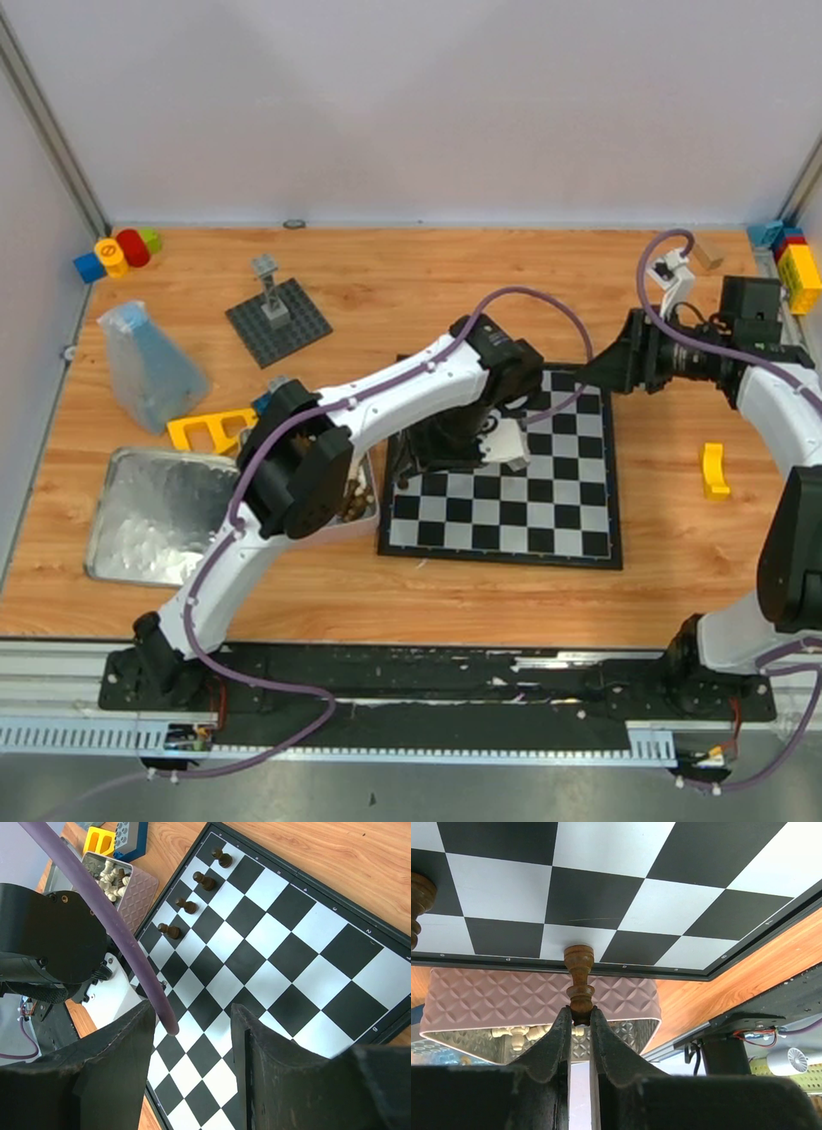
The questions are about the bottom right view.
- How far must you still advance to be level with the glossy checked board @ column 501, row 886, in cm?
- About 1.4 cm.
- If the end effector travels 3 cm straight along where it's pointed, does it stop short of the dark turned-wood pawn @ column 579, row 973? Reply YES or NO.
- NO.
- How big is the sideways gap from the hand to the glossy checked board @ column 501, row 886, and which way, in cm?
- Left 3.1 cm.
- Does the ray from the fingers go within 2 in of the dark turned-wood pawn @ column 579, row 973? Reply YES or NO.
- YES.
